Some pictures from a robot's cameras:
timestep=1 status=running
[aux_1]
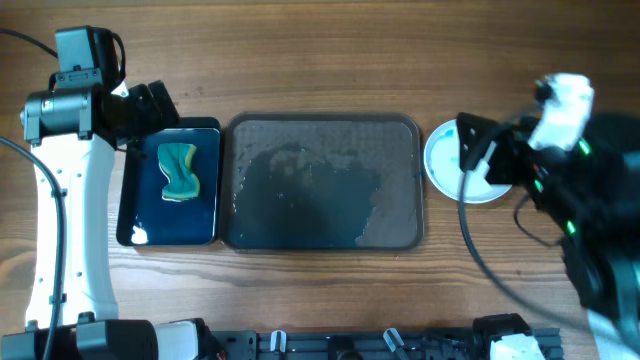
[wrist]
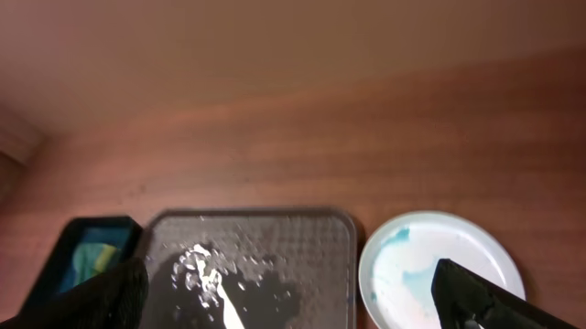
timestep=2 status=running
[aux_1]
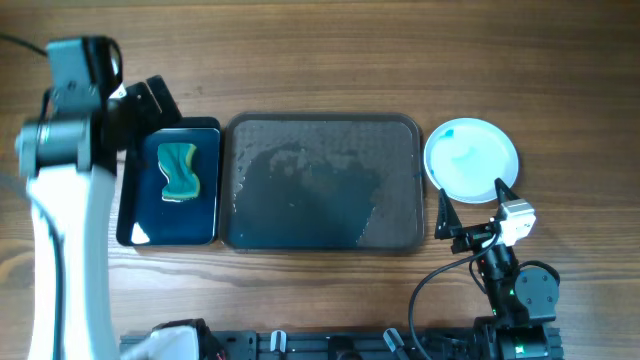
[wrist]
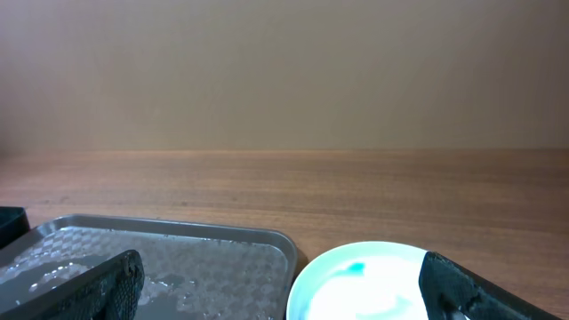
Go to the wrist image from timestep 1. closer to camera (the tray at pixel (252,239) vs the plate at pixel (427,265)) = plate
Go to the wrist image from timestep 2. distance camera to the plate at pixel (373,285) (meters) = 0.297
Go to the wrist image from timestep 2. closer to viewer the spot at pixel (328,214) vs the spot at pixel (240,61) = spot at pixel (328,214)
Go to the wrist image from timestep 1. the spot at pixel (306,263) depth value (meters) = 0.454
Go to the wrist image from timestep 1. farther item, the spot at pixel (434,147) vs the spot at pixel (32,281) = spot at pixel (32,281)
